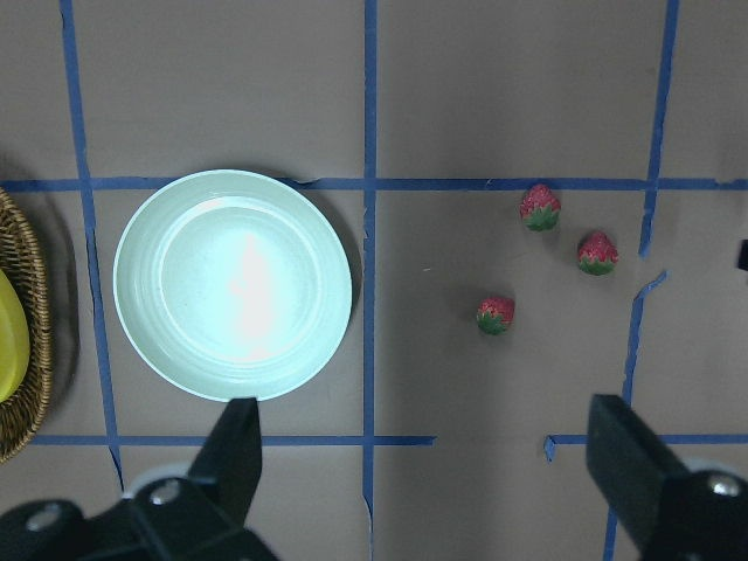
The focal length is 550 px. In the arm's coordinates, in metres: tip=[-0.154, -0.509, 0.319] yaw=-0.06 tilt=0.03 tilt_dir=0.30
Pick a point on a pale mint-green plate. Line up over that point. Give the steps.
Pale mint-green plate: pixel (231, 274)
Spot straight below the gripper: (394, 252)
Error right in the image ≈ -0.137 m
Error up in the image ≈ -0.015 m
Image right, in the arm's axes = (cos(yaw), sin(yaw)) = (cos(-0.06), sin(-0.06)) = (0.998, -0.060)
Image up, in the arm's axes = (-sin(yaw), cos(yaw)) = (0.060, 0.998)
Move = error right · image right + error up · image up = -0.137 · (0.998, -0.060) + (-0.015) · (0.060, 0.998) = (-0.138, -0.007) m
Target = tip + move = (-0.154, -0.509) + (-0.138, -0.007) = (-0.292, -0.516) m
Length of the move = √((-0.138)² + (-0.007)²) = 0.138 m
Already lined up (within 0.02 m)? 0.138 ≥ 0.02, so no
